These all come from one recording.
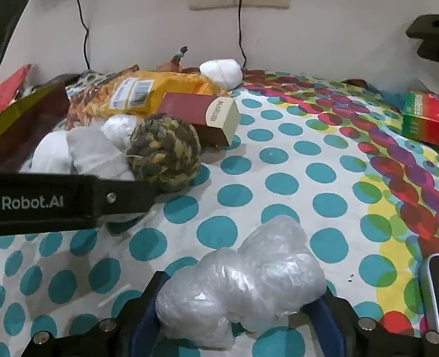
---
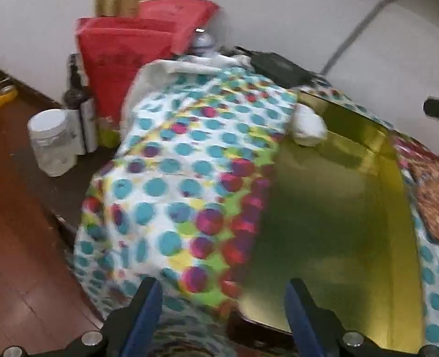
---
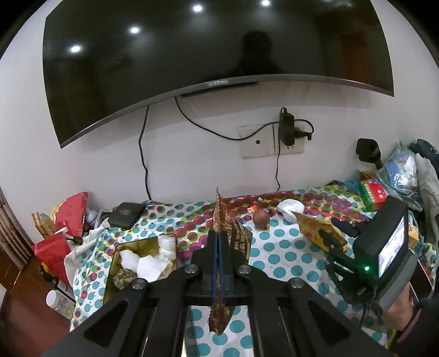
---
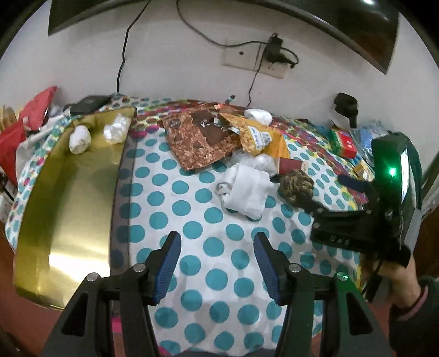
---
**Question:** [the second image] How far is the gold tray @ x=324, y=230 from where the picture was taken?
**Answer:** approximately 27.9cm

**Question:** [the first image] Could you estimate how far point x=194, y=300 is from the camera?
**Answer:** approximately 8.1cm

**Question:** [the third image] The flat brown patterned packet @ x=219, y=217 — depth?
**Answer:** approximately 13.0cm

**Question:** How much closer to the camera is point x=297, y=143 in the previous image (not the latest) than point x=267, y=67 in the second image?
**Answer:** 12.6cm

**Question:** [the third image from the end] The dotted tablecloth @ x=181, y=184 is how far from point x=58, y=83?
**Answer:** approximately 127.7cm

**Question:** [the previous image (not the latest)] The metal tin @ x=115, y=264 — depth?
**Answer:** approximately 29.4cm

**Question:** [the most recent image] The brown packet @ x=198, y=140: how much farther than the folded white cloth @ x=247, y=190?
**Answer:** approximately 5.9cm

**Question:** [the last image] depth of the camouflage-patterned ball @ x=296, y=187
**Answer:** approximately 21.9cm

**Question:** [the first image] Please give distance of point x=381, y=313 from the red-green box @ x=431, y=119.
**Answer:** approximately 22.2cm

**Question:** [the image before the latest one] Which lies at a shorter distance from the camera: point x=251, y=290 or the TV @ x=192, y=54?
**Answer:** point x=251, y=290

